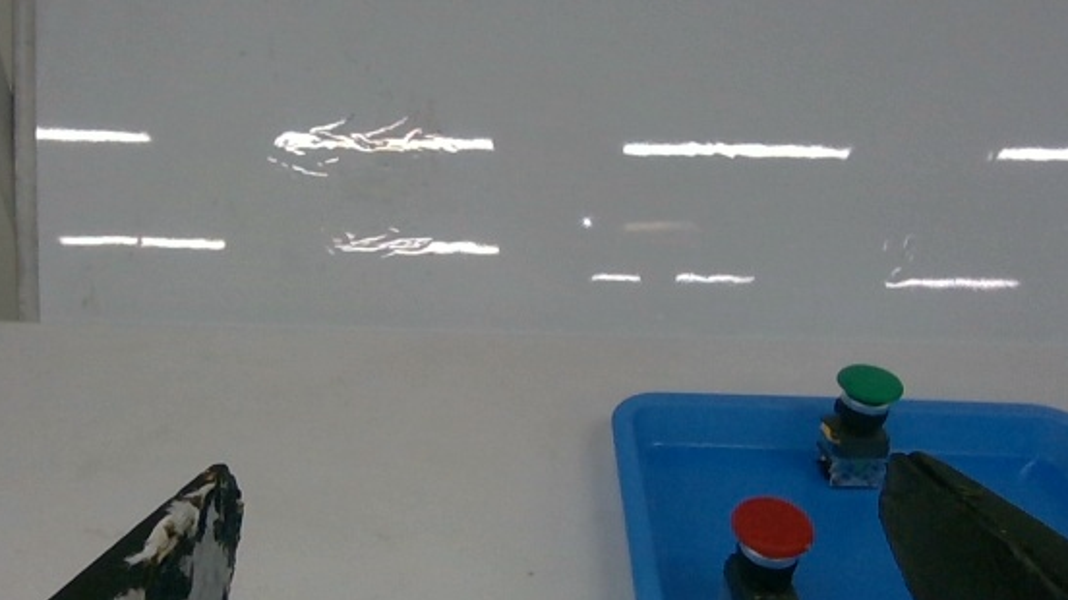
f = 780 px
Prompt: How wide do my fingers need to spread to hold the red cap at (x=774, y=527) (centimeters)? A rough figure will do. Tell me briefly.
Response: Roughly 4 centimetres.

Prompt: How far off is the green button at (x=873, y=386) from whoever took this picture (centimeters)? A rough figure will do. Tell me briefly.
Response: About 49 centimetres from the camera.

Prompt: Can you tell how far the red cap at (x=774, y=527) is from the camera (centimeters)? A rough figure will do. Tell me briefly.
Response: Roughly 38 centimetres.

